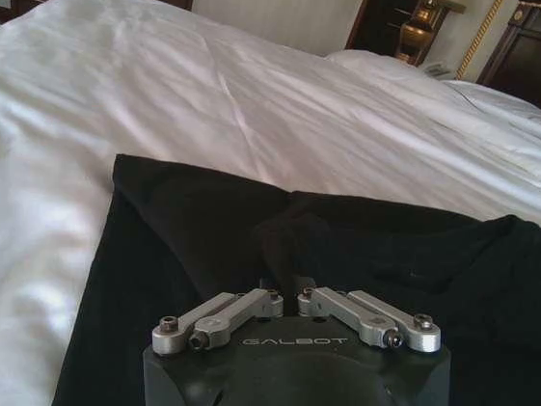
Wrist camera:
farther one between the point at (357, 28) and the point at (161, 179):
the point at (357, 28)
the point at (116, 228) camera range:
27.6 cm
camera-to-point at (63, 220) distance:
27.9 cm
